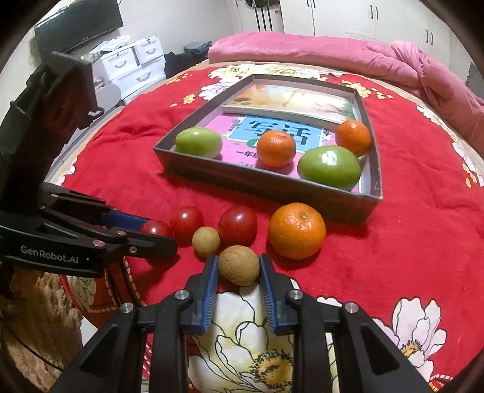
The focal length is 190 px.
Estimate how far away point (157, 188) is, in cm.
18.9
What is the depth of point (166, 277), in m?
0.14
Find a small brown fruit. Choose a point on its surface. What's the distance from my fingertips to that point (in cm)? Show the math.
Where the fingertips would meet: pixel (241, 262), depth: about 12.9 cm
Small brown fruit: pixel (239, 266), depth: about 10.9 cm
Ahead = object depth - fingertip depth = 10.9 - 12.9 = -2.0 cm
Right of the fingertips: about -0.2 cm
Down from the fingertips: about -0.3 cm
Total distance = sqrt(ahead^2 + right^2 + down^2) = sqrt((-2.0)^2 + (-0.2)^2 + (-0.3)^2) = 2.0 cm
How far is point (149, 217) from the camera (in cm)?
17.0
